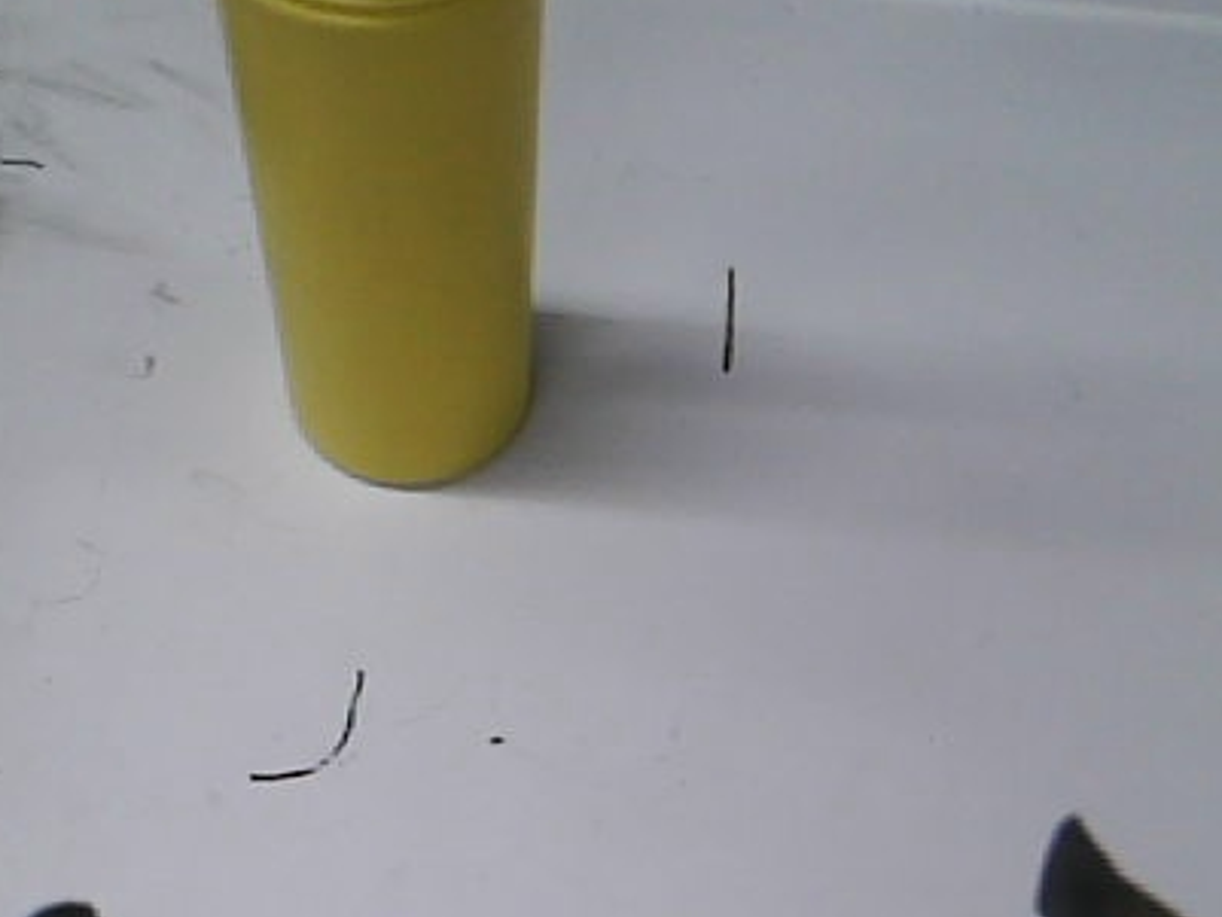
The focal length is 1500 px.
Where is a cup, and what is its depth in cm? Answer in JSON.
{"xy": [385, 13], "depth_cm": 26.2}
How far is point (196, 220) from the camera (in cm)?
43.0
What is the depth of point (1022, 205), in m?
0.450
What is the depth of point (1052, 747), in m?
0.354
